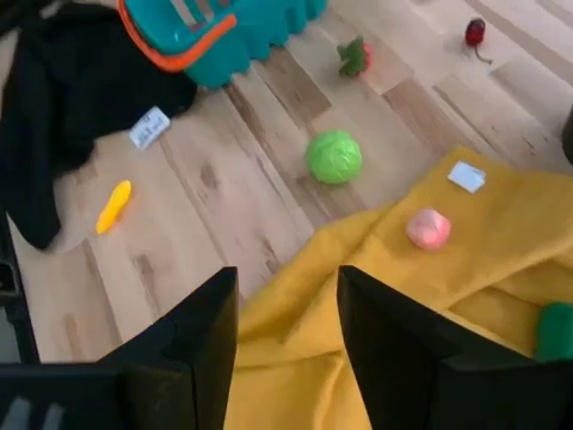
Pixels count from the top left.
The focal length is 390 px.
For this image, is the point at [300, 342] less than 20 centimetres away from the camera? Yes or no?
no

From where the camera is, is the point at [521, 307] the more distant one compared to the point at [16, 146]? Yes or no?
no

Guess how far the point at [546, 206] is from the lens. Answer in centimetres.
30.9 centimetres

Would you say the point at [443, 226] sits under 16 centimetres away from the camera? Yes or no?
no

How much distance lies between the point at [546, 206] and the point at [301, 311], point to point (centimetres)?
20.6 centimetres

Depth reading at the point at [306, 312] (centimetres)?
32.0 centimetres

